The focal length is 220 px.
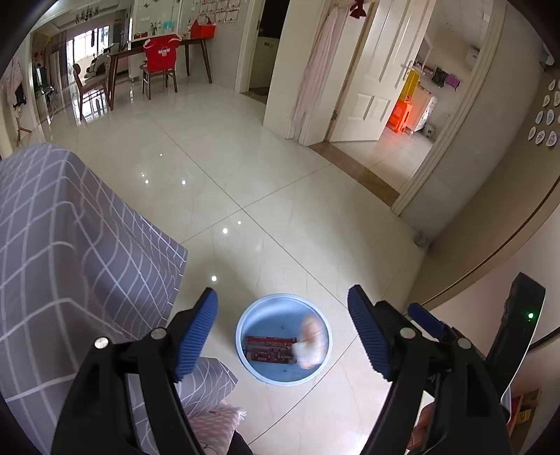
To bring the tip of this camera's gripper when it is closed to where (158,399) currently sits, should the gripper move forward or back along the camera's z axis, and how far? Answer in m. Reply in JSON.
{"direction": "back", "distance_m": 0.088}

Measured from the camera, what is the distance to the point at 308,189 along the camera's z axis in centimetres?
121.8

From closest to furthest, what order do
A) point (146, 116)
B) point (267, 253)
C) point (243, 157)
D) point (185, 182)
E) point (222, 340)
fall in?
point (222, 340) → point (267, 253) → point (185, 182) → point (243, 157) → point (146, 116)

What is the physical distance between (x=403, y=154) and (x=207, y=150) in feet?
6.58

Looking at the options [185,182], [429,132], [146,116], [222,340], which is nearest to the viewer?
[222,340]

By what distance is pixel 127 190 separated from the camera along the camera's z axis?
952 millimetres

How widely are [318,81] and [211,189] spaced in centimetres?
96.1

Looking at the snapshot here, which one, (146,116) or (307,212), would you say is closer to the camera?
(307,212)

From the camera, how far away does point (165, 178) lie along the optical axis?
1.06 meters

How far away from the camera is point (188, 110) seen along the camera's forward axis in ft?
5.39

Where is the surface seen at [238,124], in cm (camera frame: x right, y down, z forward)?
(-35.3, -90.0, 157.9)

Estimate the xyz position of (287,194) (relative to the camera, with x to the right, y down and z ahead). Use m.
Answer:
(0.031, -0.212, 1.155)

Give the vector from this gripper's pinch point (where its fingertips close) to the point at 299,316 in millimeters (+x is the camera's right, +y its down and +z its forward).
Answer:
(52, 208, 472)

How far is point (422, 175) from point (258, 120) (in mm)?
1375

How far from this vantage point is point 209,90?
2089mm

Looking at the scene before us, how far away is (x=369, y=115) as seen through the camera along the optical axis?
63.87 inches

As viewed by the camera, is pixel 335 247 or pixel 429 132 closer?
pixel 335 247

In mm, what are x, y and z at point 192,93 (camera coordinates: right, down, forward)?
(-1035, -1632, 1960)

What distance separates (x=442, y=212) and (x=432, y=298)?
2.171 feet

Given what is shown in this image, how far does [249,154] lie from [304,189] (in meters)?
0.45

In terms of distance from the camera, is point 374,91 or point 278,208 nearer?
point 278,208

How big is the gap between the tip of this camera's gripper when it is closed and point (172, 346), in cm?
7.6

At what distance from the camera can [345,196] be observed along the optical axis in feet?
4.12

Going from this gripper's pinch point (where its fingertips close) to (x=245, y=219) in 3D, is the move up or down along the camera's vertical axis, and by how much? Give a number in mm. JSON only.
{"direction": "up", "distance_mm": 102}

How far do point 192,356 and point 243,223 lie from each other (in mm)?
916

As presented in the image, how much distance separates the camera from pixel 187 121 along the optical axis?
1.50 meters

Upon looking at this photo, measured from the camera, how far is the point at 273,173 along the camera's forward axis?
4.086ft
